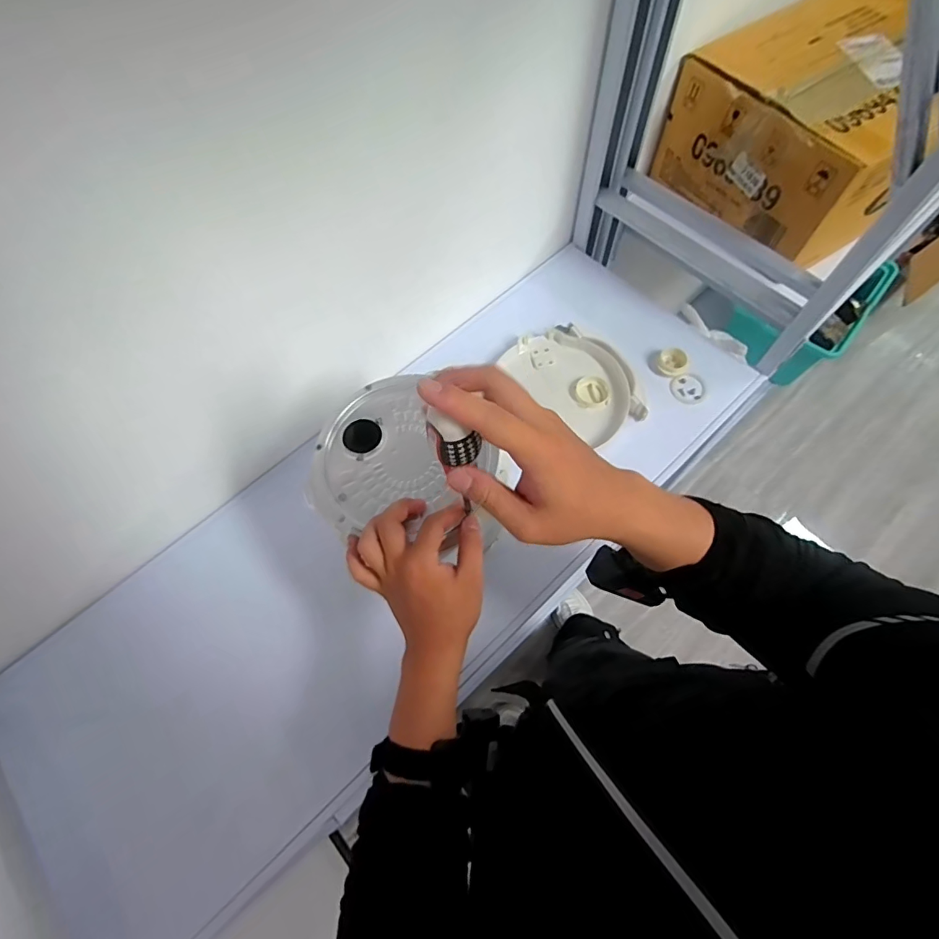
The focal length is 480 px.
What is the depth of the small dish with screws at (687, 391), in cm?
75.0
